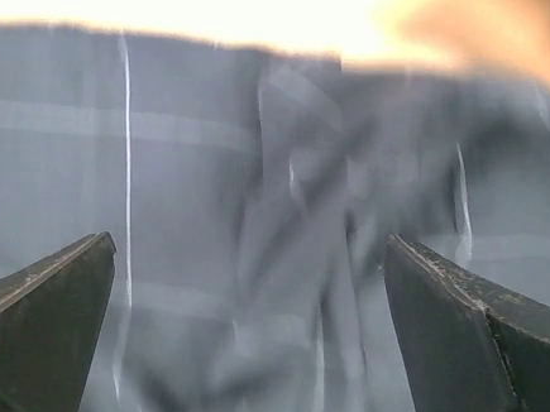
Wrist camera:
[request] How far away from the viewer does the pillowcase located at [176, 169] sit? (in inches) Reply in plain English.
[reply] Estimated at 10.1in.
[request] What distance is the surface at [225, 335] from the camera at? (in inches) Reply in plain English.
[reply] I'd estimate 9.9in.
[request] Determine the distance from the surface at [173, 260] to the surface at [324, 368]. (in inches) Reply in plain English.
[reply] 3.7in or so.
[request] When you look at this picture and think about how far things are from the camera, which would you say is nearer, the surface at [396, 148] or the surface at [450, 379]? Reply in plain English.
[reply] The surface at [450, 379].
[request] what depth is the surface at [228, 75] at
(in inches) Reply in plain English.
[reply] 9.5in, roughly.
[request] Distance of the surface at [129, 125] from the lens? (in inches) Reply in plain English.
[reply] The depth is 10.1in.
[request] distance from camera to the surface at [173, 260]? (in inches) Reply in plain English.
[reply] Close to 10.4in.
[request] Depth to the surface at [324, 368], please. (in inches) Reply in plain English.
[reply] Roughly 9.4in.
